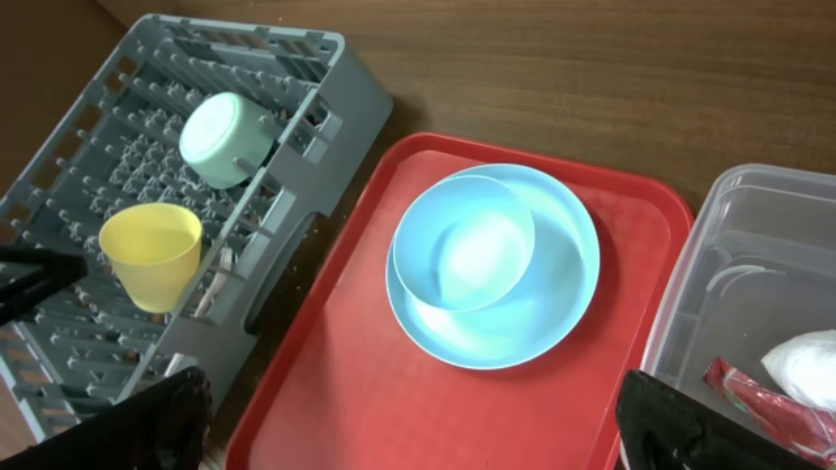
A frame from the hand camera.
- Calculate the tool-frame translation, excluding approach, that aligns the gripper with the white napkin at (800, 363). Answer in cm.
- 22.4 centimeters to the right and 10.0 centimeters down
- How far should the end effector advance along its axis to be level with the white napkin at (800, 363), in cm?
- 12.1 centimeters
